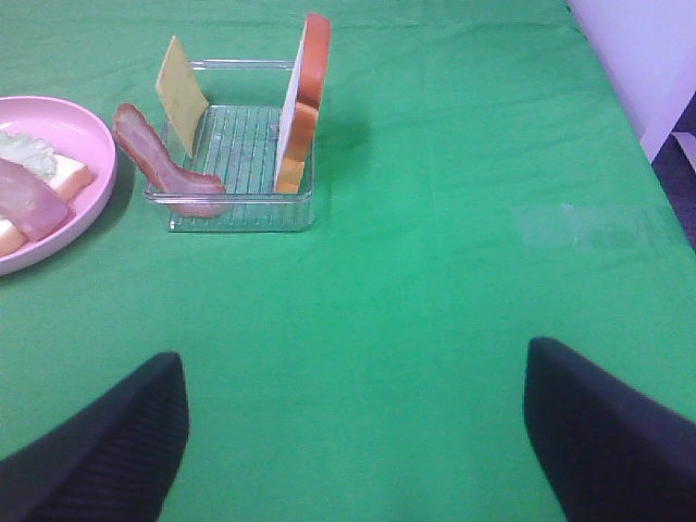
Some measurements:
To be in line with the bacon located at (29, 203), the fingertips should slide 24.8 cm to the left.
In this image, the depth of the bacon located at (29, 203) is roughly 43.9 cm.
